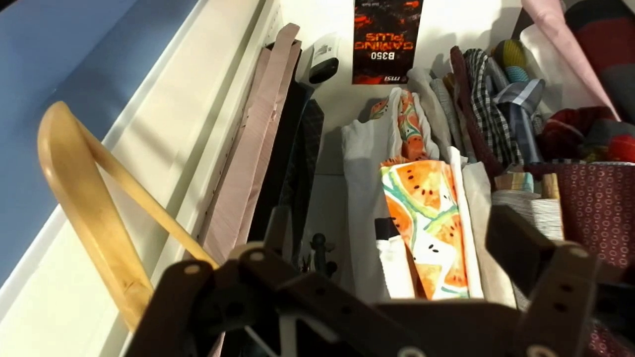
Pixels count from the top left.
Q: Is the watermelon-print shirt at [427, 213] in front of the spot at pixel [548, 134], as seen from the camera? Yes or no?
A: Yes.
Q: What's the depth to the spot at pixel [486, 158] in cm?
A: 55.3 cm.
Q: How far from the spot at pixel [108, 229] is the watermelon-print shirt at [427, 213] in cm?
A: 31.6 cm.
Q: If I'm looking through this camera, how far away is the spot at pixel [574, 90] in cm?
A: 55.2 cm.
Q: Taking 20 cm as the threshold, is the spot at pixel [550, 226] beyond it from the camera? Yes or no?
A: Yes.
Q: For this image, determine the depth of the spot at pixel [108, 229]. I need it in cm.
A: 19.9 cm.
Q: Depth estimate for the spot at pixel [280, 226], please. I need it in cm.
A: 13.8 cm.
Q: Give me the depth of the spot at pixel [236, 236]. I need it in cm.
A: 37.0 cm.
